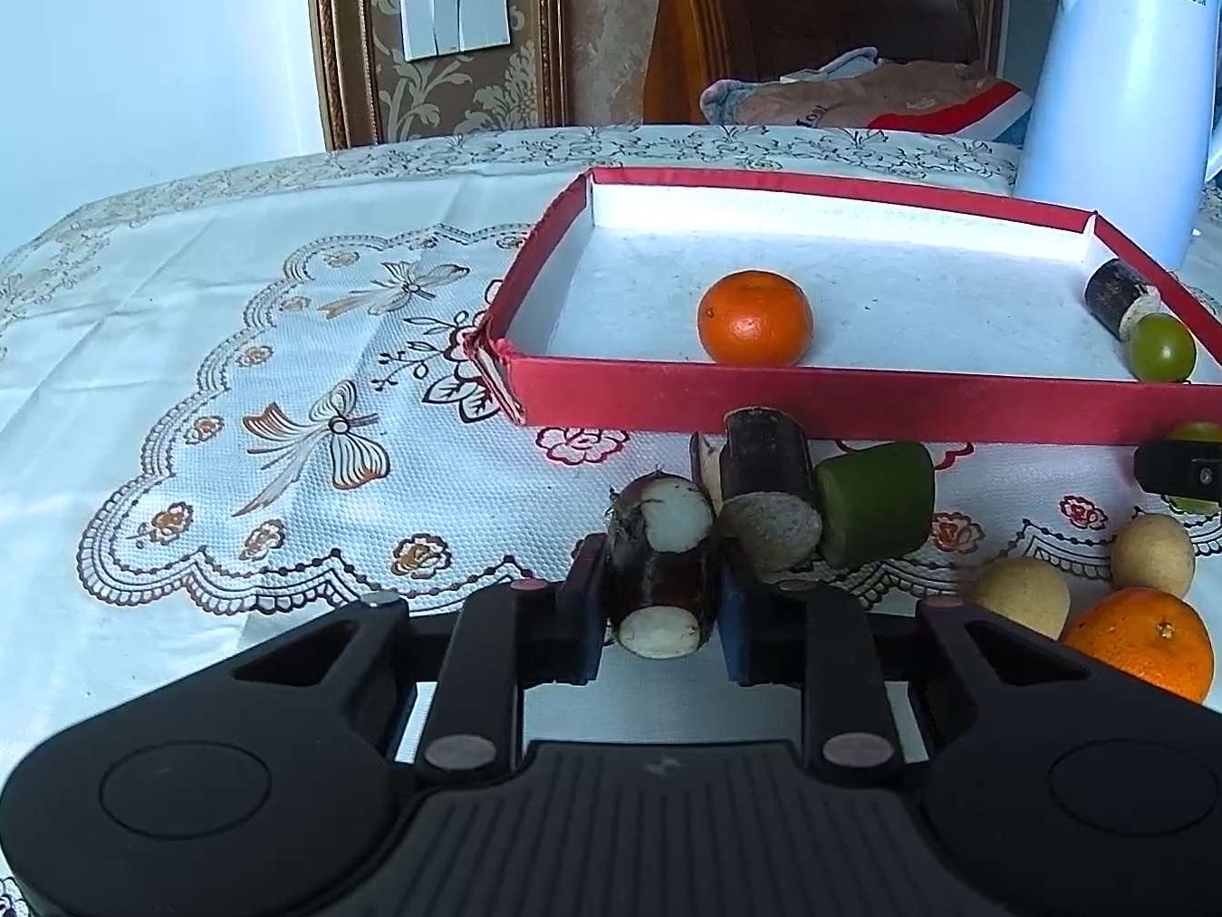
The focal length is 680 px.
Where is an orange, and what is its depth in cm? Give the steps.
Pixel: (755, 321)
Endpoints: (697, 318), (812, 318)
Apparent size = 812 - 697 = 115 px
Physical size ~ 4.2 cm
Distance from the camera = focal length * physical size / apparent size = 680 * 4.2 / 115 = 24.8 cm
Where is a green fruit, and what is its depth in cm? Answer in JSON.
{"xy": [1163, 349], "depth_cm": 23.8}
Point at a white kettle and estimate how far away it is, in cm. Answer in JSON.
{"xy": [1122, 140], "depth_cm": 35.1}
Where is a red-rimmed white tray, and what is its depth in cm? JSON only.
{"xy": [951, 321], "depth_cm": 29.4}
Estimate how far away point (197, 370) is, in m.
0.257
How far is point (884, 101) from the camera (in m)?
1.161
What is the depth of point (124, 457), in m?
0.206
